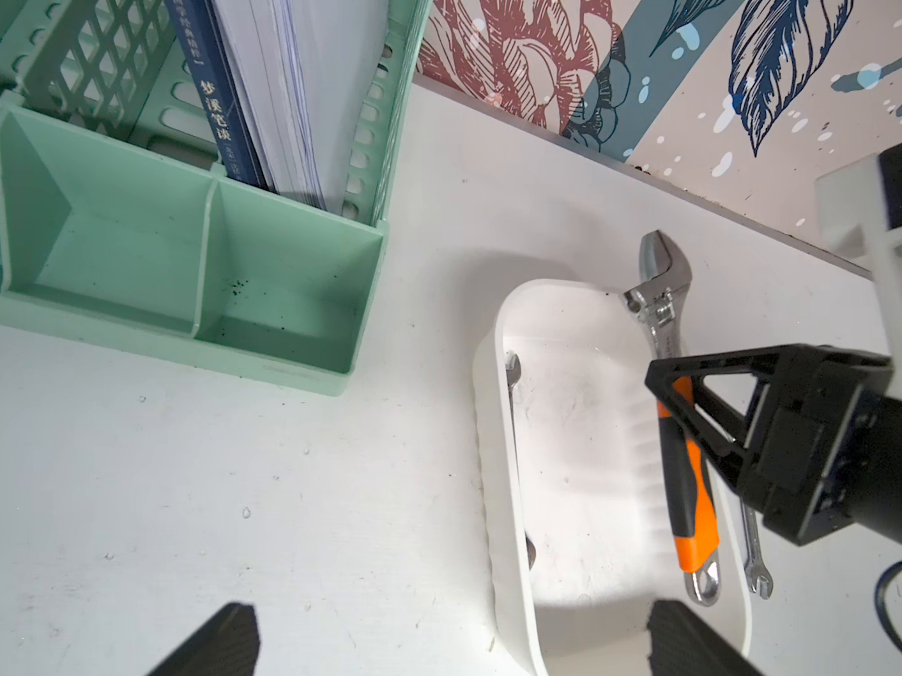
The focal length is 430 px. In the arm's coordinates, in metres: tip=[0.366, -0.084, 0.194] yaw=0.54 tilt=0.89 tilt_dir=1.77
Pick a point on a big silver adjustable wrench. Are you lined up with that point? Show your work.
Big silver adjustable wrench: pixel (687, 489)
Where the gripper would land if lowered straight down: (336, 573)
Offset right in the picture: about 0.169 m
Offset up in the picture: about 0.040 m
Picture right, in the arm's axes = (cos(yaw), sin(yaw)) = (cos(0.54), sin(0.54)) = (0.858, 0.514)
Picture up, in the arm's axes = (-sin(yaw), cos(yaw)) = (-0.514, 0.858)
Move = offset right * picture right + offset up * picture up = 0.169 * (0.858, 0.514) + 0.040 * (-0.514, 0.858) = (0.124, 0.121) m
Target = tip + move = (0.366, -0.084) + (0.124, 0.121) = (0.490, 0.037) m
Length of the move = sqrt(0.124^2 + 0.121^2) = 0.173 m
Lined up (within 0.02 m)? 0.173 >= 0.02, so no
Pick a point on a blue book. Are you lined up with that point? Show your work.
Blue book: pixel (211, 100)
Where the gripper would land if lowered straight down: (336, 573)
Offset right in the picture: about -0.082 m
Offset up in the picture: about 0.172 m
Picture right, in the arm's axes = (cos(yaw), sin(yaw)) = (cos(0.54), sin(0.54)) = (0.858, 0.514)
Picture up, in the arm's axes = (-sin(yaw), cos(yaw)) = (-0.514, 0.858)
Move = offset right * picture right + offset up * picture up = -0.082 * (0.858, 0.514) + 0.172 * (-0.514, 0.858) = (-0.159, 0.105) m
Target = tip + move = (0.366, -0.084) + (-0.159, 0.105) = (0.207, 0.021) m
Length of the move = sqrt((-0.159)^2 + 0.105^2) = 0.191 m
Lined up (within 0.02 m)? 0.191 >= 0.02, so no
